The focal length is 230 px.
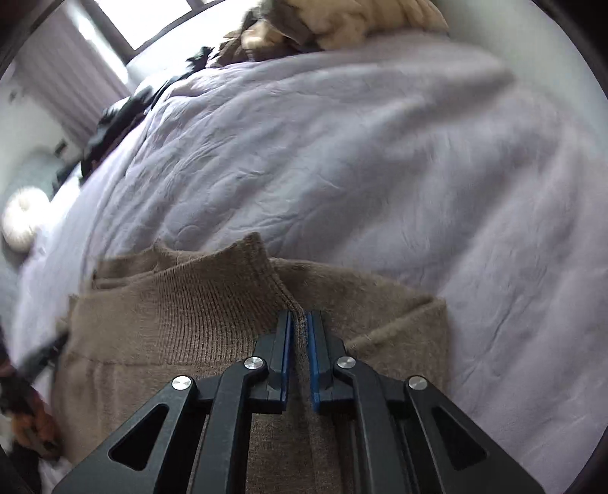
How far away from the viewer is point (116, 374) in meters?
0.13

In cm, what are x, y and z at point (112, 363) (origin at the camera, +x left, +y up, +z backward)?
(15.5, -8.6, -13.4)

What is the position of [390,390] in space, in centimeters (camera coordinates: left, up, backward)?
(-3.1, -4.4, -6.6)

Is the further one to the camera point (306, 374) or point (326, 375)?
point (306, 374)

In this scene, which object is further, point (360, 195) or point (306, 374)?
point (360, 195)

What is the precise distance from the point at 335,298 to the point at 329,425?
0.06m

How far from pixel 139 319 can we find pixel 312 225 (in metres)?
0.15

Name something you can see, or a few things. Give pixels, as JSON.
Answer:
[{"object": "white cushion", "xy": [22, 220]}]

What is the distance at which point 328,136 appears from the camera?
0.16 metres

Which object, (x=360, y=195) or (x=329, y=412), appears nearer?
(x=329, y=412)

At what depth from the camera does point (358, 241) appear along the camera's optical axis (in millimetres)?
131

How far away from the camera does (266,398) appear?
67 mm

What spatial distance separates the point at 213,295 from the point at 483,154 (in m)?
0.20

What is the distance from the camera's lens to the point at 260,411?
0.07 m

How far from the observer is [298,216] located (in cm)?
14.5

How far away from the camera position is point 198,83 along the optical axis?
0.38 meters

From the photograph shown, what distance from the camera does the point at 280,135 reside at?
6.92 inches

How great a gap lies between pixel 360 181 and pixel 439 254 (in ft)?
0.21
